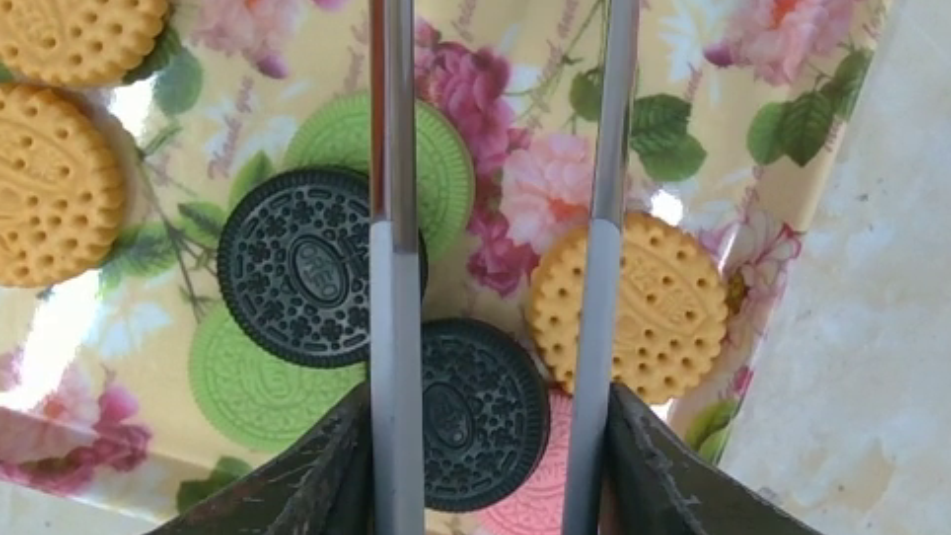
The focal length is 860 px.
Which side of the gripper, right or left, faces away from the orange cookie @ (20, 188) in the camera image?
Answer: right
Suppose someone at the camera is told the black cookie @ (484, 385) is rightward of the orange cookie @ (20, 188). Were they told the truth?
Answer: yes
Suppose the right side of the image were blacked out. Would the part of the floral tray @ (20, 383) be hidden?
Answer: no
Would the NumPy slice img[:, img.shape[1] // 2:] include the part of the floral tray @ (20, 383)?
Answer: no
